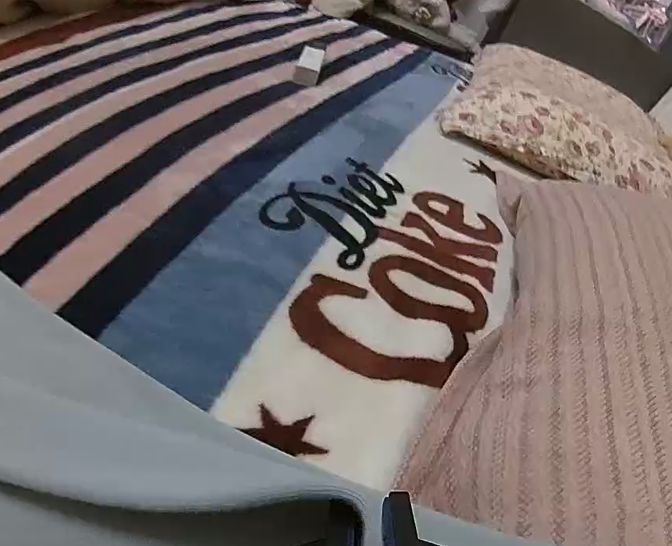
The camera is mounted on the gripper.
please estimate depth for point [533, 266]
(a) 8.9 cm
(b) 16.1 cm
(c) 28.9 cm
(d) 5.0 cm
c
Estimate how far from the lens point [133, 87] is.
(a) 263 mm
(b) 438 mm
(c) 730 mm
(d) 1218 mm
b
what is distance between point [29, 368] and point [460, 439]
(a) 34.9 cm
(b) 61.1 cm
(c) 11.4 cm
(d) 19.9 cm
d
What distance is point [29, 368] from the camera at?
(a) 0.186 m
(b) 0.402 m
a
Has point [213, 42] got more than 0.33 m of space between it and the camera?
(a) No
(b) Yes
b
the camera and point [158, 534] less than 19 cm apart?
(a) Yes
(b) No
a
